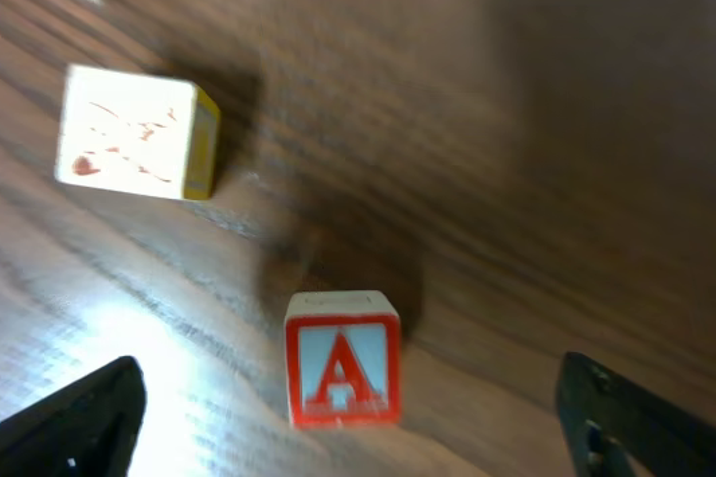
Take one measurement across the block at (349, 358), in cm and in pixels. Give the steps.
Real size ≈ 2.9 cm
Opposite edges: (286, 360), (397, 357)
Apparent size = √((397 − 286)² + (360 − 357)²) = 111 px
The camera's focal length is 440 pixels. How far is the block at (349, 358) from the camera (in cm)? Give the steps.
Depth = focal length × real size ÷ apparent size = 440 × 2.9 ÷ 111 = 11.5 cm
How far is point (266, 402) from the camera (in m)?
0.142
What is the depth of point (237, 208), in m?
0.139
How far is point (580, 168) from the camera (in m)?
0.145
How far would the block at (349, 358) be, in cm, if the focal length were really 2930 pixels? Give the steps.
Depth = focal length × real size ÷ apparent size = 2930 × 2.9 ÷ 111 = 76.5 cm
